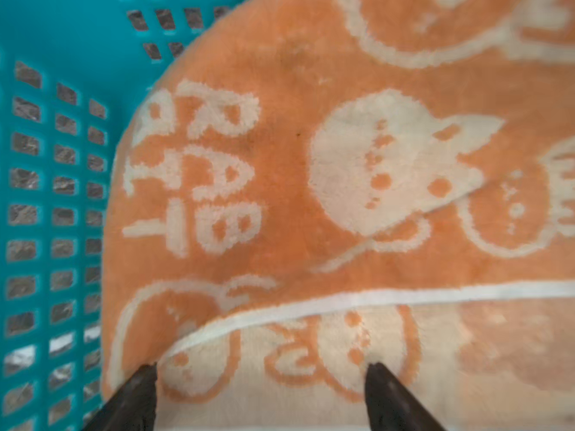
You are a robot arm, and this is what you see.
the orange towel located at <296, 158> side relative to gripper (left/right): right
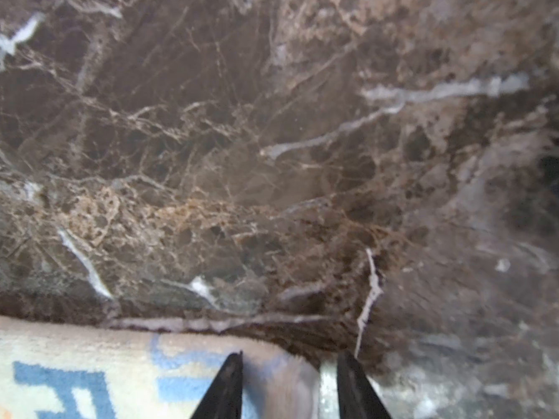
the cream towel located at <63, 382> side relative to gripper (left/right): left
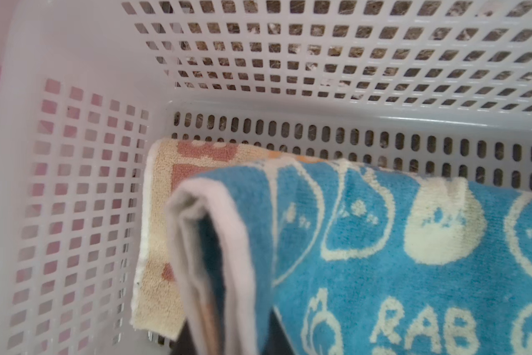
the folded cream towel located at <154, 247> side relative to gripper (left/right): left
